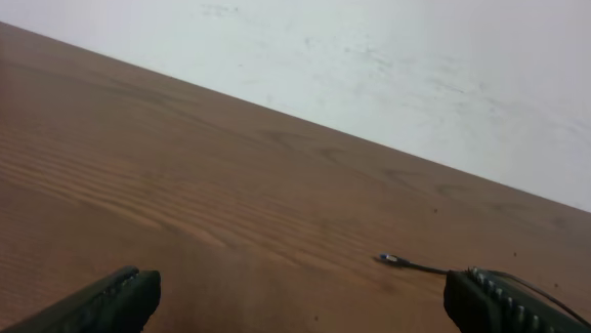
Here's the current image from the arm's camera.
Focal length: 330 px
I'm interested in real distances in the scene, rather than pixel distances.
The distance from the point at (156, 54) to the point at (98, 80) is 0.104 m.
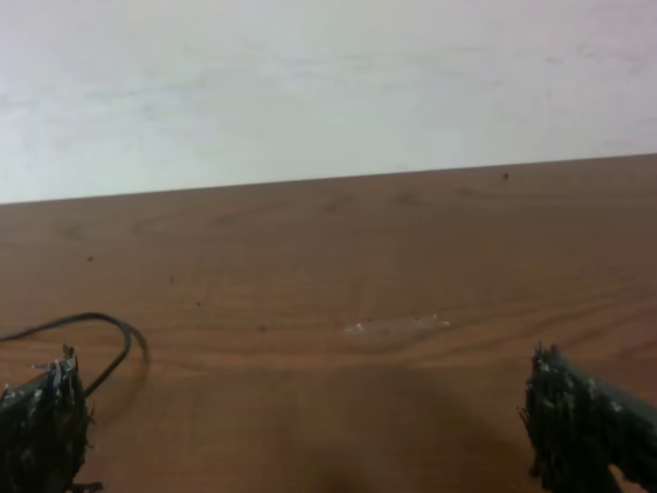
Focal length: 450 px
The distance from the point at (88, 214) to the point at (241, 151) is 0.223 m.
